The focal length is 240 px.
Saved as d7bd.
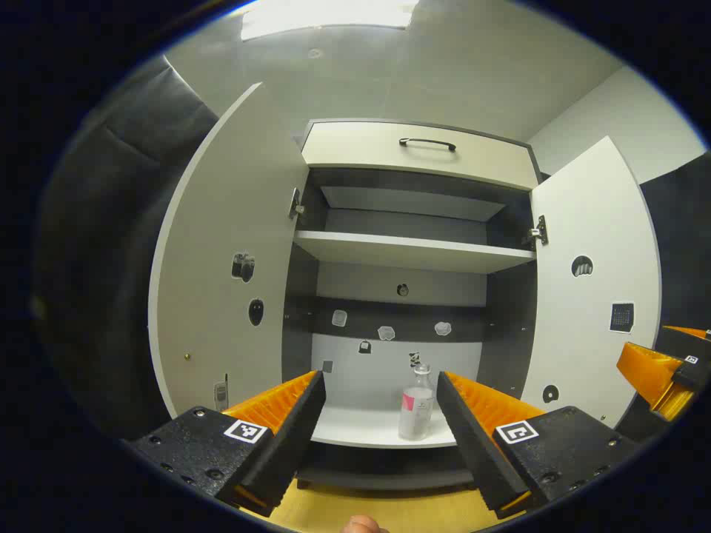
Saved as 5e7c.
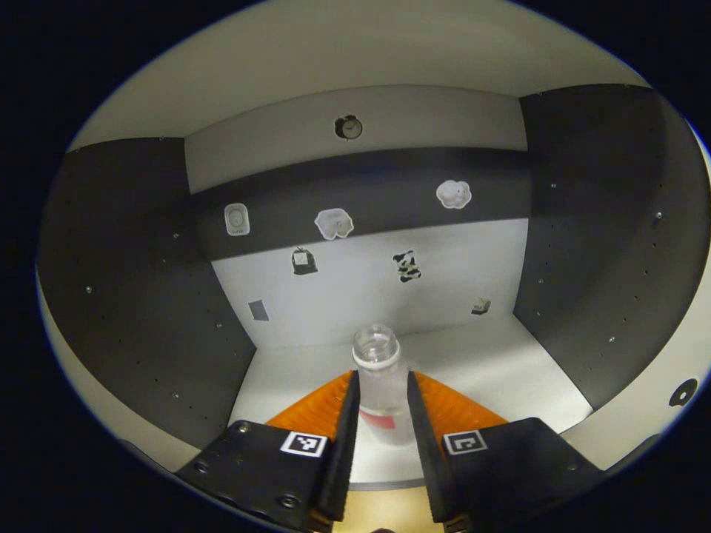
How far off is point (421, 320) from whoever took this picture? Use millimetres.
368 mm.
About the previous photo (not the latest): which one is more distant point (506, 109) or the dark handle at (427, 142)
Point (506, 109).
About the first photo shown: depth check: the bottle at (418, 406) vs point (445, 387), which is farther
The bottle at (418, 406).
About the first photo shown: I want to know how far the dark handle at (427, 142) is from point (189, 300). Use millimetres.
510 mm.
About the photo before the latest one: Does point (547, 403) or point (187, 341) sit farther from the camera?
Point (547, 403).
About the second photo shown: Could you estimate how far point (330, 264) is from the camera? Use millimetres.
318 mm.
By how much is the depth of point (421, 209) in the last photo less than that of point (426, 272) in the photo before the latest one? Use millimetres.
343 mm.
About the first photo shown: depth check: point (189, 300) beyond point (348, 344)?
Nope.
